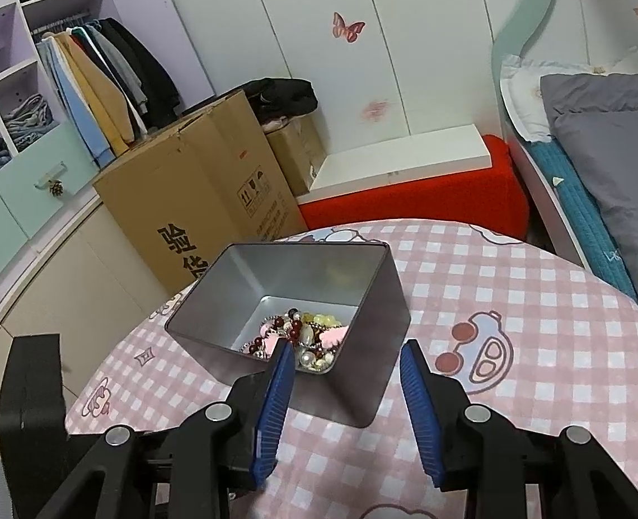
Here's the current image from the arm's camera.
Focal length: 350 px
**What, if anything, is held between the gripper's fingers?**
Nothing is held; the gripper's fingers are open and empty.

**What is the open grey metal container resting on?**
It is resting on a table covered with a pink and white checked cloth.

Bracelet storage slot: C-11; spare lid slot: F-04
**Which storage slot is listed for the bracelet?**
Slot C-11

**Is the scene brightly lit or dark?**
The scene is brightly lit.

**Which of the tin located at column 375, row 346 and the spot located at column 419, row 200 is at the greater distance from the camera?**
the spot located at column 419, row 200

